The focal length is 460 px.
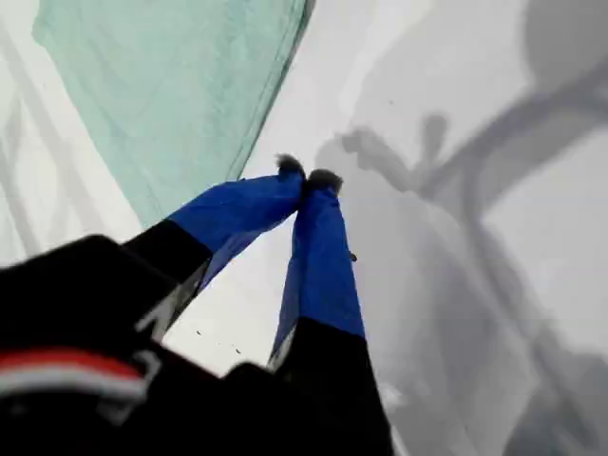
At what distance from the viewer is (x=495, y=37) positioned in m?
0.150

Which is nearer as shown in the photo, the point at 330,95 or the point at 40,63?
the point at 330,95

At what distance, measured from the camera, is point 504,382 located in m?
0.166

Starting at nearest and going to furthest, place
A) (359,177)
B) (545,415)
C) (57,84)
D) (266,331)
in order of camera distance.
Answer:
(545,415) → (359,177) → (266,331) → (57,84)

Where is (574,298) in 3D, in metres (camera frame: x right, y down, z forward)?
(0.085, 0.022, 0.147)

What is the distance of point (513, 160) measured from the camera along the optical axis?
0.153 metres

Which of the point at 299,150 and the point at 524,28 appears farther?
the point at 299,150

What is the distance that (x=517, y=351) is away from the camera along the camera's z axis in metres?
0.162

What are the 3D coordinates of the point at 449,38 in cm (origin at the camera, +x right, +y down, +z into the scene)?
(5.1, -6.5, 16.0)

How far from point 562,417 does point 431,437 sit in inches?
2.11

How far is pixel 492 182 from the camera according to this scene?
0.159 m

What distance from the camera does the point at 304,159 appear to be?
21.2 cm

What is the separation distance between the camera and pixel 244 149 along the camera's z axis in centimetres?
23.3

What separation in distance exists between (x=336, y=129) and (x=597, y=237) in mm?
103

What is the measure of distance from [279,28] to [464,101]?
0.087 metres

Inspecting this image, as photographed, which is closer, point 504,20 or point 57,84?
point 504,20

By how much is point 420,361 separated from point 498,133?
0.306ft

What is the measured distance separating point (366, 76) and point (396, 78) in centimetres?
1.4

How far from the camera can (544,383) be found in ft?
0.514

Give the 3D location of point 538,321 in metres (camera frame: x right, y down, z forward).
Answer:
(0.078, 0.031, 0.156)

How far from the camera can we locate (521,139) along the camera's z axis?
15.0 centimetres

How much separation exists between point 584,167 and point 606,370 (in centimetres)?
6.2

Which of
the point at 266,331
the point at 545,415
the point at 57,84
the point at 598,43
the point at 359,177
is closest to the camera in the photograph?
the point at 598,43
